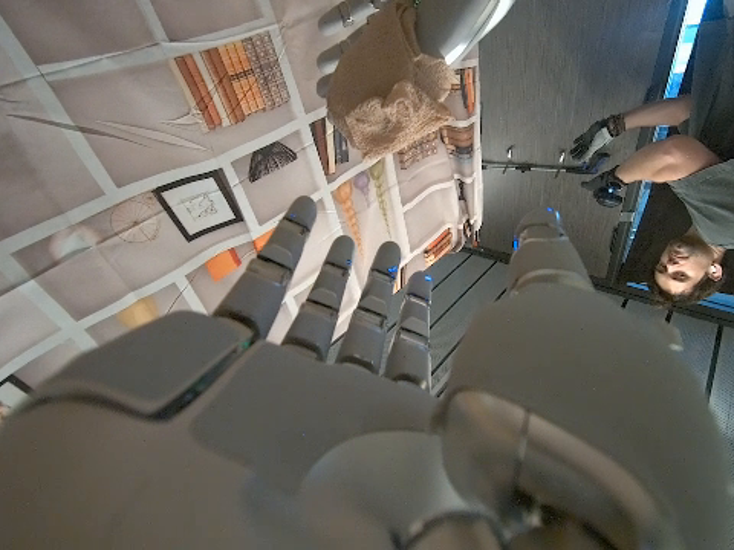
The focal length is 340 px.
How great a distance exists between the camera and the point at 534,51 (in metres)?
1.68

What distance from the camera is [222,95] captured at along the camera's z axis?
602mm

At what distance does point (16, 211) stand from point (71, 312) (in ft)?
0.47

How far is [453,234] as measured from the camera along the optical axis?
45.23 inches

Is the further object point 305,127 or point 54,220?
point 305,127

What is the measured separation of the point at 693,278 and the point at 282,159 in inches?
58.98

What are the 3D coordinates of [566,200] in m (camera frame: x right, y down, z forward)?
(1.126, -0.383, 1.864)

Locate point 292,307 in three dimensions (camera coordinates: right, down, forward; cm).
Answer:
(-17.0, 7.2, 80.6)

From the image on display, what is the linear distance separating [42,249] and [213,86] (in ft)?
1.09

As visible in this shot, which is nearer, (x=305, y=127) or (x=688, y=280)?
(x=305, y=127)

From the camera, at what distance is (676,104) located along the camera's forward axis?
4.027 feet

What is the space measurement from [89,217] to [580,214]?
2.09m

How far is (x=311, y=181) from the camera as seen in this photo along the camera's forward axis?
2.473ft

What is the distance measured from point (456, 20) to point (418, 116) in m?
0.05

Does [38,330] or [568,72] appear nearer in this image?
[38,330]

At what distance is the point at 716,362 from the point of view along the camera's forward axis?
4.680ft

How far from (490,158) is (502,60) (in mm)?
476

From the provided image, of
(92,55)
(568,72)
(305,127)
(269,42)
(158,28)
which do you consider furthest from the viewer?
(568,72)

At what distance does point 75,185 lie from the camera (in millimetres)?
510

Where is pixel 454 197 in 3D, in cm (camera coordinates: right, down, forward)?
(28.9, -23.0, 109.7)

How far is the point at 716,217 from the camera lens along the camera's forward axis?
3.078ft

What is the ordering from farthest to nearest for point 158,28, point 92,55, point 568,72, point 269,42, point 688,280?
point 568,72 > point 688,280 > point 269,42 > point 158,28 > point 92,55

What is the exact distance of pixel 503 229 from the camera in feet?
7.37
